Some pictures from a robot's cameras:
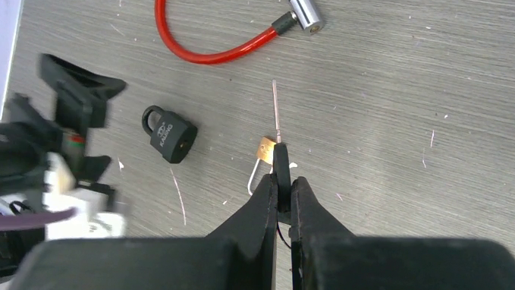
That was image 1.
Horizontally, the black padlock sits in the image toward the left.
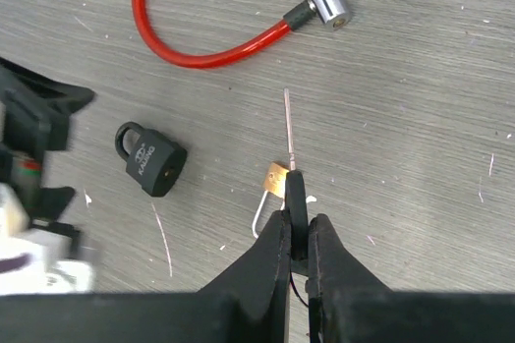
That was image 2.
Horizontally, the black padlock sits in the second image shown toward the left.
